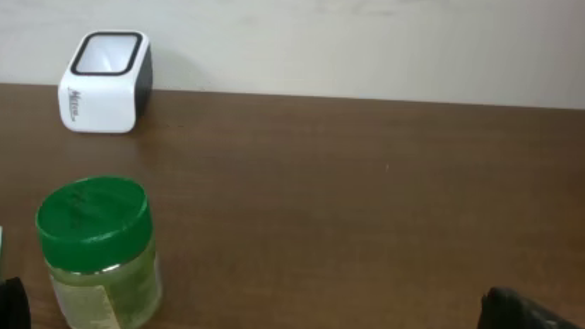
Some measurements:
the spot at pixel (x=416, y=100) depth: 63.3 cm.
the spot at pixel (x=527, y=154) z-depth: 51.9 cm.
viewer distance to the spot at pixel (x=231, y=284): 33.4 cm.
